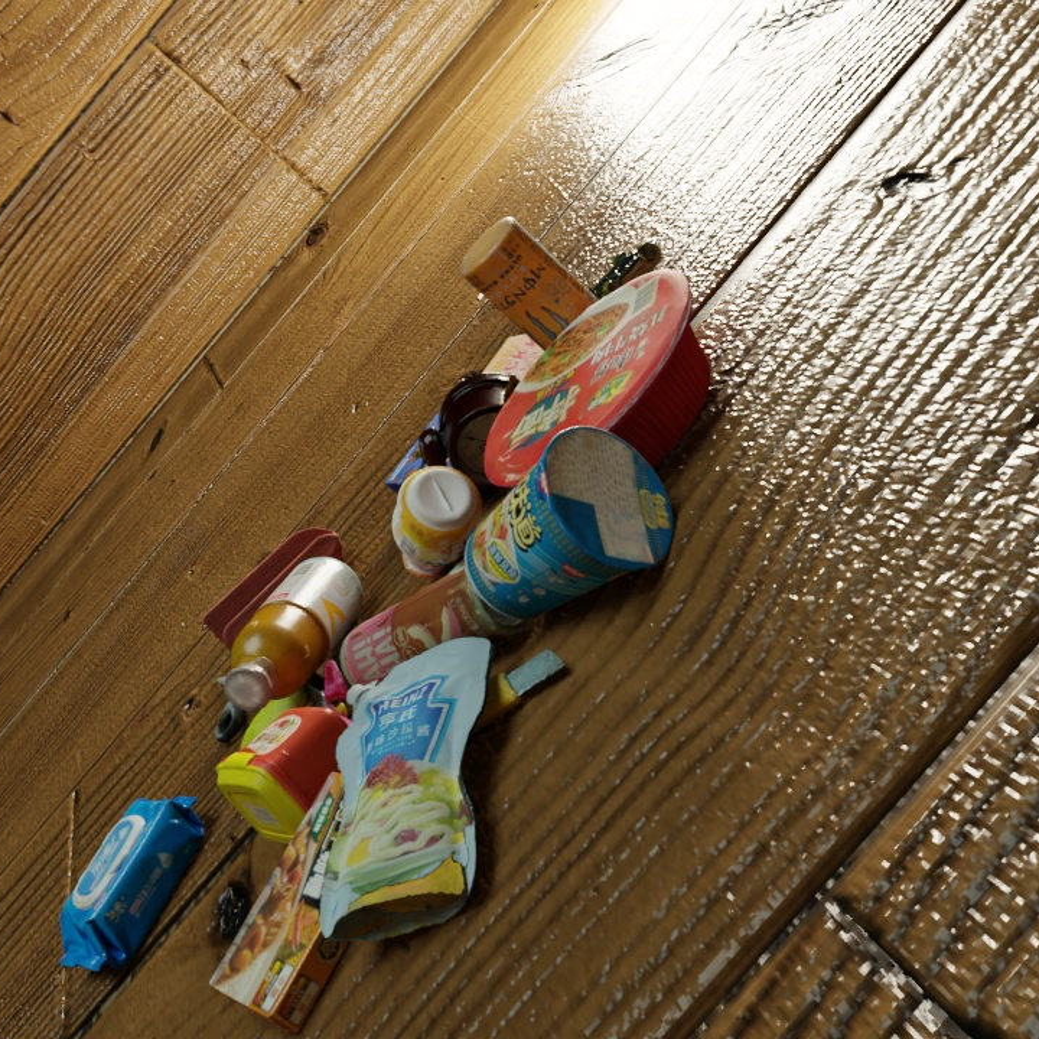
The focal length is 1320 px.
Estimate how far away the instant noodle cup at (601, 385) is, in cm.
92.1
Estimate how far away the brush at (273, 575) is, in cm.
122.5
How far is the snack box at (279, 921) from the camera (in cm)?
82.0
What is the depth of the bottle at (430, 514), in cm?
100.7
